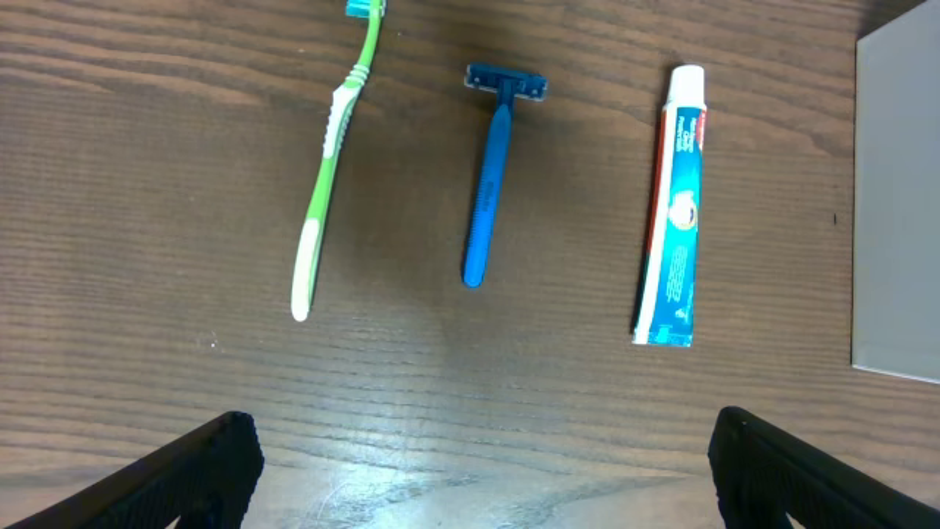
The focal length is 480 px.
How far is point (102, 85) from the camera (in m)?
0.236
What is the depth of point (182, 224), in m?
0.235
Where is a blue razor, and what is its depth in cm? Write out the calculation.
Pixel: (510, 83)
Opposite edges: (465, 283), (508, 71)
Apparent span = √((508 - 465)² + (283 - 71)²) = 216 px
Actual span ≈ 11.0 cm
Distance = focal length · actual span / apparent span = 480 · 11.0 / 216 = 24.4 cm
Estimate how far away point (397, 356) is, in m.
0.241
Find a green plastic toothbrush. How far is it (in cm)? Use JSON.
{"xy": [312, 241], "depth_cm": 22.9}
